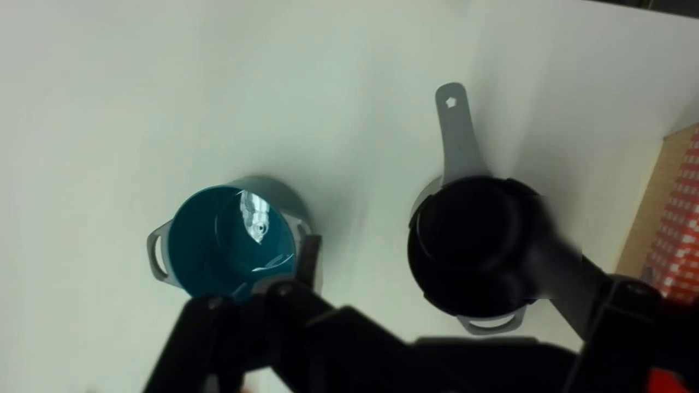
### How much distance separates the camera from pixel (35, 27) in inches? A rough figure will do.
Pixel (35, 27) sits about 16 inches away.

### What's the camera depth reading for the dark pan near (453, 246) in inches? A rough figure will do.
Somewhere near 15 inches.

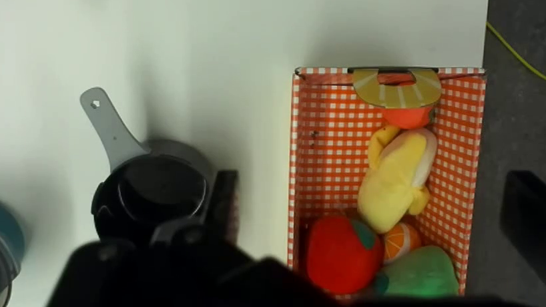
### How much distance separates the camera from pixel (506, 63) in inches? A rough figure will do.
Pixel (506, 63) sits about 53 inches away.

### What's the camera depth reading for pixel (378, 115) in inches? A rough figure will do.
Somewhere near 21 inches.

